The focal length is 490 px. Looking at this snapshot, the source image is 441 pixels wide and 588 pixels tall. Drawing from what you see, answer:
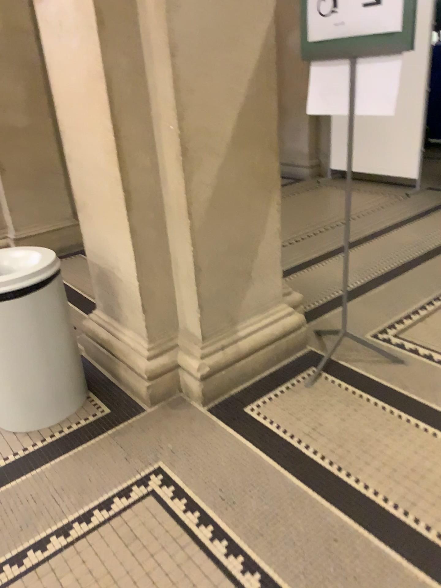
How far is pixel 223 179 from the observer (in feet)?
6.80

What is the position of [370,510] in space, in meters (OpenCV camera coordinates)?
(0.51, 0.75, 1.68)

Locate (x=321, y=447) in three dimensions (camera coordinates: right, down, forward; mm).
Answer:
(405, 629, 1978)

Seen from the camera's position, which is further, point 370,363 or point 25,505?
point 370,363

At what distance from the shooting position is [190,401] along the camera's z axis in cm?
230

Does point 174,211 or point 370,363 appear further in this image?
point 370,363

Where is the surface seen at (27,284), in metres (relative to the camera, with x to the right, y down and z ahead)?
(-0.79, -0.03, 1.98)

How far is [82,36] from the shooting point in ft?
6.09

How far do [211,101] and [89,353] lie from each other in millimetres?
1497

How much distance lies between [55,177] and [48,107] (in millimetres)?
563

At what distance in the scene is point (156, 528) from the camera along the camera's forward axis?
168 centimetres

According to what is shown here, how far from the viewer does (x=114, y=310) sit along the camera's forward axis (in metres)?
2.52

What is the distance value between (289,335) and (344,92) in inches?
47.0

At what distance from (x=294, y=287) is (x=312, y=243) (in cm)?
90

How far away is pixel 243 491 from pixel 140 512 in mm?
379

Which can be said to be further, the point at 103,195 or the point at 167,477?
the point at 103,195

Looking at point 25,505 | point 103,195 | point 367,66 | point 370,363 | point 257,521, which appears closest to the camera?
point 257,521

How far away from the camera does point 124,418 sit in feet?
7.40

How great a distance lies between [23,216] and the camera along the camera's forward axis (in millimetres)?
4176

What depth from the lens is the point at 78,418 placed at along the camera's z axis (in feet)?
7.49

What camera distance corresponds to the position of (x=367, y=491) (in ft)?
5.76

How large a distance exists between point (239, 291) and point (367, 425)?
32.2 inches

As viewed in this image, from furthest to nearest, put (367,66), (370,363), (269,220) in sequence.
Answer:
1. (370,363)
2. (269,220)
3. (367,66)
